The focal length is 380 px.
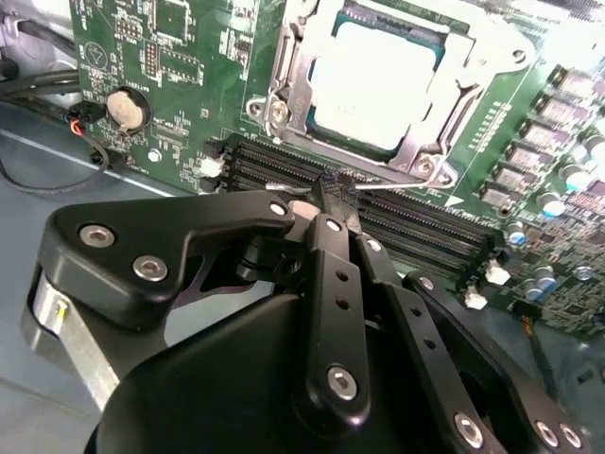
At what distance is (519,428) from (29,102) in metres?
0.287

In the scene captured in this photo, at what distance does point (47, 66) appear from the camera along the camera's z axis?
0.214 m

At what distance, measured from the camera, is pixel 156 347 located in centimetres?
6.9

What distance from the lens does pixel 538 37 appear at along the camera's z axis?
0.131 meters

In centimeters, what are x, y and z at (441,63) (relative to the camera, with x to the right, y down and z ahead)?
(5.3, -6.0, 14.0)

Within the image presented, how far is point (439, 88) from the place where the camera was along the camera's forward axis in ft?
0.475

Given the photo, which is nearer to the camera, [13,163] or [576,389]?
[576,389]

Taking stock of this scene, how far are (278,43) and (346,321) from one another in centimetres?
12.2

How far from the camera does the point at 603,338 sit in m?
0.197

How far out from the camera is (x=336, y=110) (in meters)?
0.159

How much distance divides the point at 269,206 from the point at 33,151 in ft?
0.592

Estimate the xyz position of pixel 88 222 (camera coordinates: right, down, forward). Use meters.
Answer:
(-0.042, 0.000, 0.074)

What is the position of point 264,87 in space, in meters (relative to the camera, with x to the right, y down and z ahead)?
(-0.017, -0.062, 0.169)

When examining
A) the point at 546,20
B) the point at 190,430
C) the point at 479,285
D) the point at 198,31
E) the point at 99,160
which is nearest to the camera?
the point at 190,430

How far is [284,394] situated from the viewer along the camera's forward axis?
64 millimetres

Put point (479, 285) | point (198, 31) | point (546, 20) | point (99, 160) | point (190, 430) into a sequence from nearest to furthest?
point (190, 430)
point (546, 20)
point (198, 31)
point (479, 285)
point (99, 160)

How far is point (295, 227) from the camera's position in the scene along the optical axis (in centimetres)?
11.8

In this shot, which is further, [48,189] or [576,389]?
[48,189]

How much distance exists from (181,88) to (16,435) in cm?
14.9

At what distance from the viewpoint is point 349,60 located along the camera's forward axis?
146 mm

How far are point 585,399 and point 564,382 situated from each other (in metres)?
0.014

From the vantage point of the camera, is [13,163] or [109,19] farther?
[13,163]

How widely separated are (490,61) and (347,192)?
7.1 centimetres
